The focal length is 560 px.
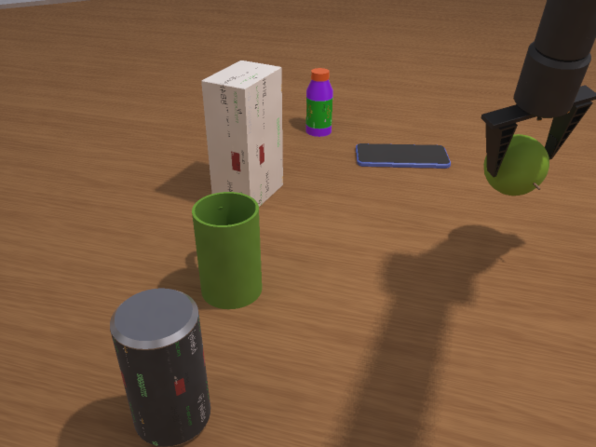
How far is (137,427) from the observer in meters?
0.461

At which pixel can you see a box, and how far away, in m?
(245,129), 0.695 m

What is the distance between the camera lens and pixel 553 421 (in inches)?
19.14

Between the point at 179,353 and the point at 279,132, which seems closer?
the point at 179,353

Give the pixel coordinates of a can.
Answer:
[162, 365]

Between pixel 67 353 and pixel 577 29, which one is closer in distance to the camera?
pixel 577 29

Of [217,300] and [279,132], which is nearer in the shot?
[217,300]

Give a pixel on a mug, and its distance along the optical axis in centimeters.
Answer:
(228, 249), 56.0 centimeters

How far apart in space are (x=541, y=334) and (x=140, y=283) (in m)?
0.440

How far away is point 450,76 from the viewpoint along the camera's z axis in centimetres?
124.1

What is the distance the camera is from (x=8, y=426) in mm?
480

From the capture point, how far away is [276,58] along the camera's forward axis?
4.429ft

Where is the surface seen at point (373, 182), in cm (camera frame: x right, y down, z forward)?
(11.5, -6.3, 84.1)

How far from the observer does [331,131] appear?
98.7cm

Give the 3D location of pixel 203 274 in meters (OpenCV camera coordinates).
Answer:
(-0.101, 0.054, 0.592)

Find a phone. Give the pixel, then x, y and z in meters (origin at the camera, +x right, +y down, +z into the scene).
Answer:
(402, 155), at (0.169, -0.109, 0.896)

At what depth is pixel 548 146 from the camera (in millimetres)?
631

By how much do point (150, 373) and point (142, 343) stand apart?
2.9 cm

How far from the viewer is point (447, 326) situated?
0.584 metres

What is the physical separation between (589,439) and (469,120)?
682 mm

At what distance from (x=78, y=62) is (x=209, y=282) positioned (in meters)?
0.947
